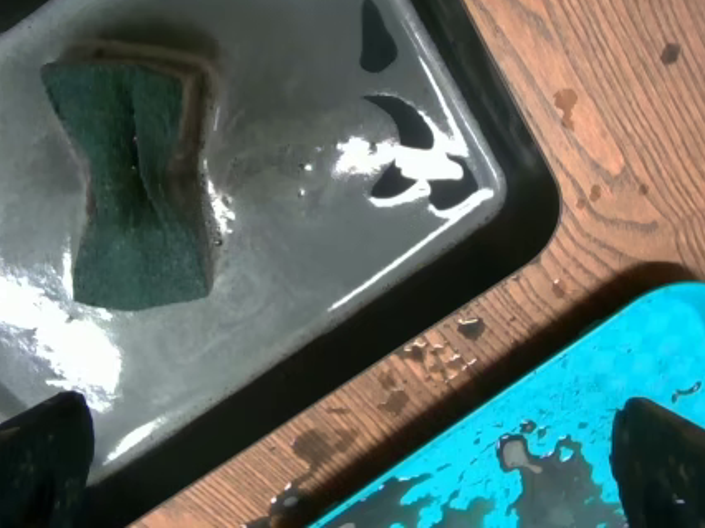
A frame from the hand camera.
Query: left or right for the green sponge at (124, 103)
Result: Left.
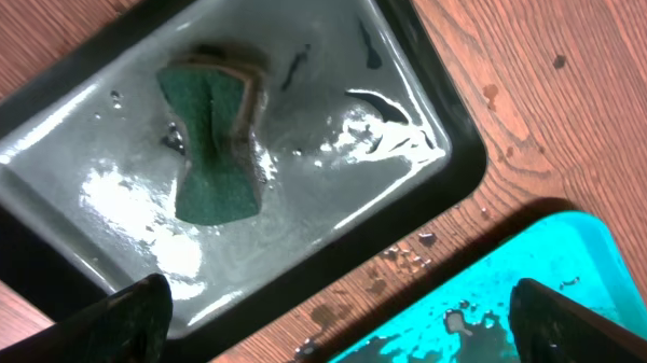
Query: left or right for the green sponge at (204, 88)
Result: Left.
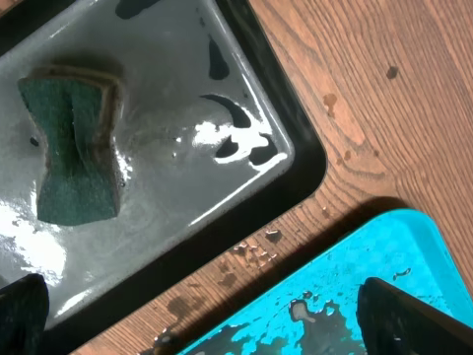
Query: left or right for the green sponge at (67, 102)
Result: Left.
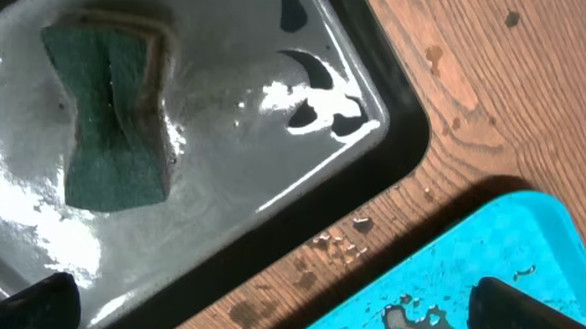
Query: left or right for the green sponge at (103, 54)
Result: Left.
